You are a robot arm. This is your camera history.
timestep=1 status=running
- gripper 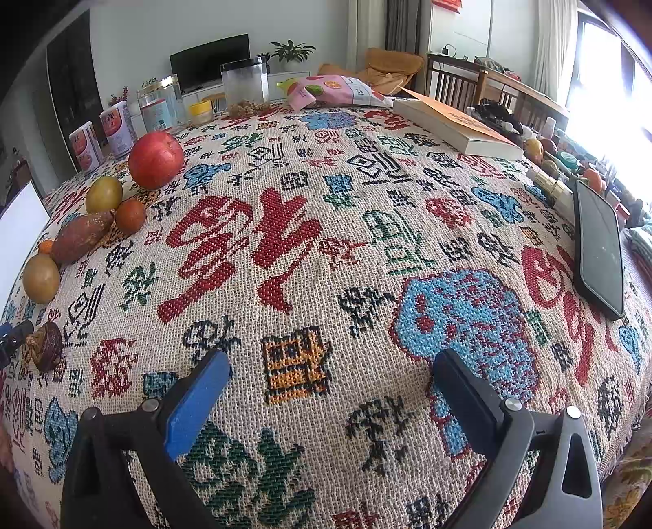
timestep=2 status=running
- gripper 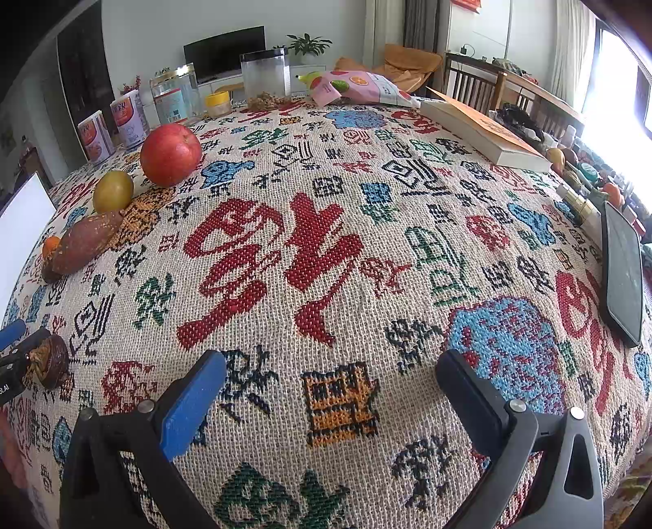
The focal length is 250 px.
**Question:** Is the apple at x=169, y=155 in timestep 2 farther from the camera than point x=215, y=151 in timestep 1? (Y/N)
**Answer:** N

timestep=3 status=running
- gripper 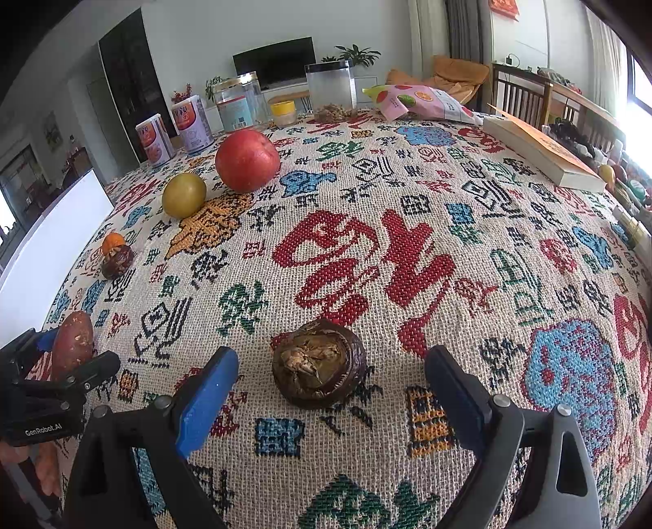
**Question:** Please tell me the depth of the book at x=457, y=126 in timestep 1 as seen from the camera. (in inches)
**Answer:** 10

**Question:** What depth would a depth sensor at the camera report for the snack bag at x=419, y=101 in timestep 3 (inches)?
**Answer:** 13

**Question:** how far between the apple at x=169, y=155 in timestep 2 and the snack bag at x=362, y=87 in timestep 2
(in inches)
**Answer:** 13

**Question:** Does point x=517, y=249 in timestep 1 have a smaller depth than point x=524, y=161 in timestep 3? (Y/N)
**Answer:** Y

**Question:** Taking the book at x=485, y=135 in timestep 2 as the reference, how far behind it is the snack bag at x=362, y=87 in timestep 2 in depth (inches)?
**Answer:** 3

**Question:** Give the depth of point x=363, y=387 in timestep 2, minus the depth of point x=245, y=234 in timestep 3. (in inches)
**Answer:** -4

